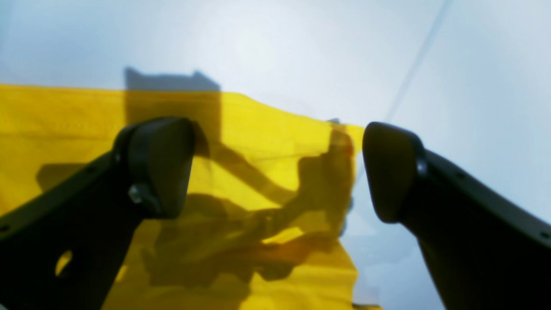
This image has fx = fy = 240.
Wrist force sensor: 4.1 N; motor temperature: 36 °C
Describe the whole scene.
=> A yellow cloth lies on a pale, bluish-white surface, with some folds along its edge. Two black gripper fingers reach in from the left and right, and dark shadows fall across the cloth.
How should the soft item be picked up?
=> Pinch a fold or edge gently.
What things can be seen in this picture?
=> A piece of cloth, two dark gripper fingers and a pale flat surface.
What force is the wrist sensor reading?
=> 4.1 N
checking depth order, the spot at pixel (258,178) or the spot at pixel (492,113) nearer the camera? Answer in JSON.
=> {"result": "spot at pixel (258,178)"}
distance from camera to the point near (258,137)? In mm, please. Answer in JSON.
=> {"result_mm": 106}
